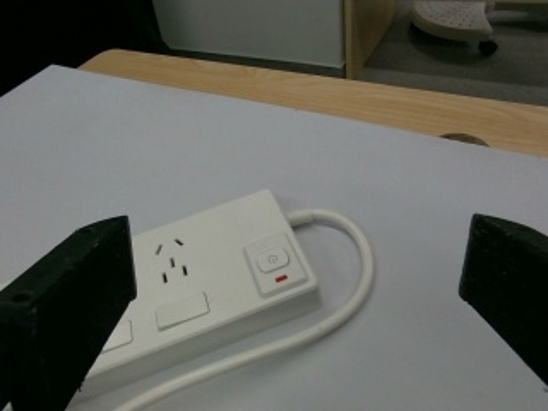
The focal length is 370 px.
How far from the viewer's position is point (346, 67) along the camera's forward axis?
143.9 centimetres

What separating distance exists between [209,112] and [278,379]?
275mm

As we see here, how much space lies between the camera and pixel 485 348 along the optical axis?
0.637 ft

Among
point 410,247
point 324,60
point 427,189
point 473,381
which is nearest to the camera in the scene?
point 473,381

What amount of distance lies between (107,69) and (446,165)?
0.485 m

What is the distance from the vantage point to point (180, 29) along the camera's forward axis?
1599 mm

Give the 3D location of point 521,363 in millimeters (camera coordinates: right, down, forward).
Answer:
(123, 79, 187)

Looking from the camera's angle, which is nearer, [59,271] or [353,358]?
[59,271]

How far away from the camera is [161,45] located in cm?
131.5

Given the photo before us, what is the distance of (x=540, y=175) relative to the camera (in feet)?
0.871

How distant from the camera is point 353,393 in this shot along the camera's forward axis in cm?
18.9

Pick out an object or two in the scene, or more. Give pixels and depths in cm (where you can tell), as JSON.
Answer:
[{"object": "power strip", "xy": [194, 274], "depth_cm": 22.1}, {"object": "red-marked switch", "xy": [271, 261], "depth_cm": 21.8}, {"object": "cable", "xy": [365, 261]}]

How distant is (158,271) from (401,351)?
0.146 metres

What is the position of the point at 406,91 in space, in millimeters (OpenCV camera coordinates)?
(140, -120, 396)

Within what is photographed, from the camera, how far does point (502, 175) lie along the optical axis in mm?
271

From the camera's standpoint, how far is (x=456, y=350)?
195mm

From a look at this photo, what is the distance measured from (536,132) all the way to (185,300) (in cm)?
32.3

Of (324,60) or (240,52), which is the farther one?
(240,52)
